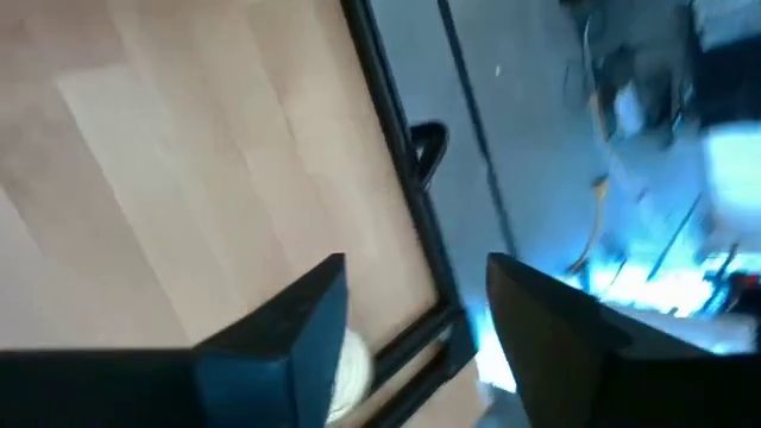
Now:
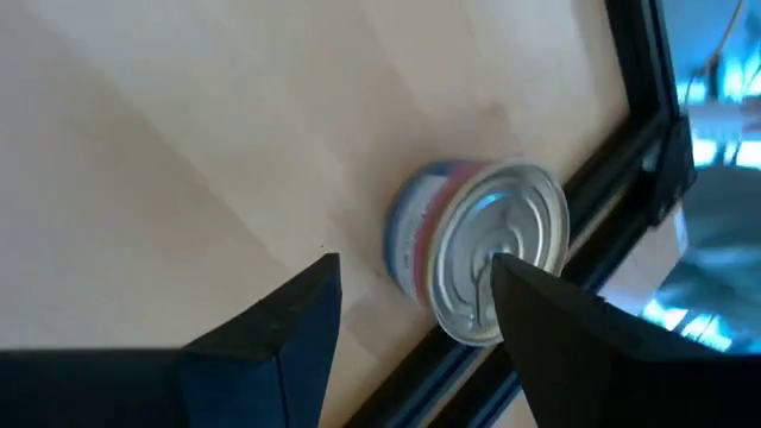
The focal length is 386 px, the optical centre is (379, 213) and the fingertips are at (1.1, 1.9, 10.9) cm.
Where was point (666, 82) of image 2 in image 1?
[454, 287]
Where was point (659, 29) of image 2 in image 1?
[444, 254]
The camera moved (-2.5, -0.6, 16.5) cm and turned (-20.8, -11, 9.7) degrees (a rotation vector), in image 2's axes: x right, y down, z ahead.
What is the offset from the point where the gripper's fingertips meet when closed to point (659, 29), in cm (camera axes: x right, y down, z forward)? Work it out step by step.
Match in image 1: (444, 254)
Lens distortion: small
Corrected for the turn = (444, 254) rotated by (20.8, 11, -9.7) degrees = (522, 90)
Disparity in x = 522 − 659 = -137 px
Pixels from centre = 522 − 379 = 143 px
Depth = (focal length × move right − pixels from centre × move ahead) ÷ disparity = (386 × (-2.5) − 143 × 16.5) ÷ (-137) = (-965 − 2359.5) ÷ (-137) = -3324.5 ÷ (-137) = 24.3 cm
Right of the camera ≈ 17.9 cm
Down from the camera ≈ -11.7 cm
Offset = (right, down, depth) − fingertips = (17.9, -11.7, 24.3) − (1.1, 1.9, 10.9) = (16.8, -13.6, 13.4) cm
Between the fingers? no
